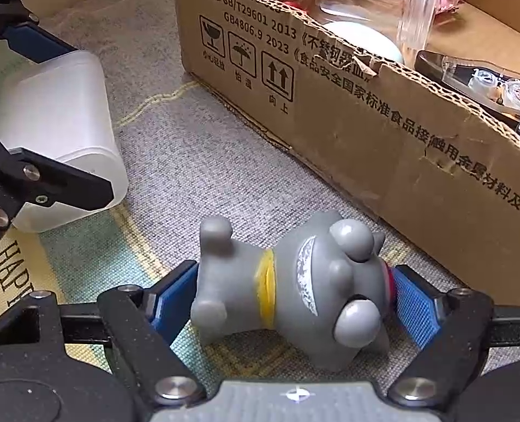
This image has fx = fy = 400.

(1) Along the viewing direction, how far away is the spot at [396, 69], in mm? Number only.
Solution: 118
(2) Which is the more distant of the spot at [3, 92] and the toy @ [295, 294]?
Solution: spot at [3, 92]
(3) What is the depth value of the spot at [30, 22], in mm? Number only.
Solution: 174
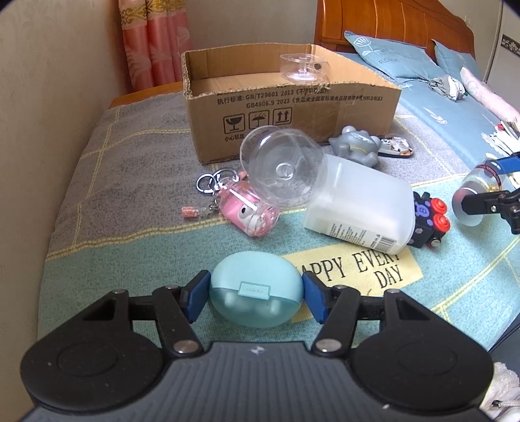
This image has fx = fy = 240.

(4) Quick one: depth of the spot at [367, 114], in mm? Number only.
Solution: 245
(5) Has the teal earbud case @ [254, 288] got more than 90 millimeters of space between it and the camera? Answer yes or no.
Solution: yes
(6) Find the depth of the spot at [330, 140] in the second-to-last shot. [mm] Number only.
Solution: 164
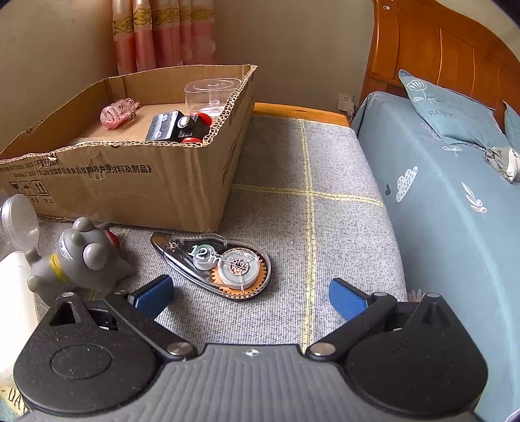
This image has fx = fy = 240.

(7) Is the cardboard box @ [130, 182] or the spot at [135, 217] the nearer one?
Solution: cardboard box @ [130, 182]
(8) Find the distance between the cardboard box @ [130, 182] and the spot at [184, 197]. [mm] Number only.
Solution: 37
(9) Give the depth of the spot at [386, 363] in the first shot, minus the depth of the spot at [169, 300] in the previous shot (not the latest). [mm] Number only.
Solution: 54
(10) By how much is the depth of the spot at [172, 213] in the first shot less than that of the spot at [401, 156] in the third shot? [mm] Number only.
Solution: 452
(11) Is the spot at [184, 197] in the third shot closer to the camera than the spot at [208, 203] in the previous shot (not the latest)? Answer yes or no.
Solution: yes
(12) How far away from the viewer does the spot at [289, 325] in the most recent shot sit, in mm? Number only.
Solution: 134
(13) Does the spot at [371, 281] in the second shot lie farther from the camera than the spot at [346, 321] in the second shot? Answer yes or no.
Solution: yes
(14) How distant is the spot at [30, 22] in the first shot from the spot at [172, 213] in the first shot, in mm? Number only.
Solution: 130
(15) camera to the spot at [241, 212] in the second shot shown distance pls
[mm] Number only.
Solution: 176
